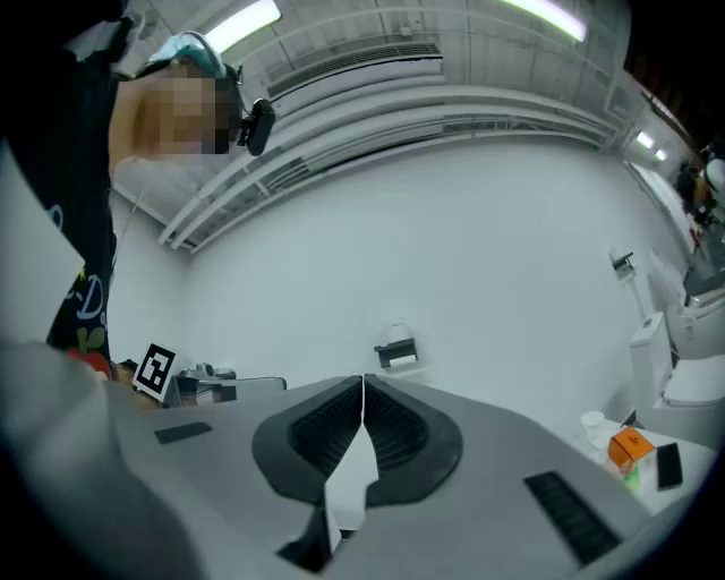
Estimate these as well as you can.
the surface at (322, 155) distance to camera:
114.3cm
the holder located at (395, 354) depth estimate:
73.0cm
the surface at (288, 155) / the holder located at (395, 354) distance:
148.2cm
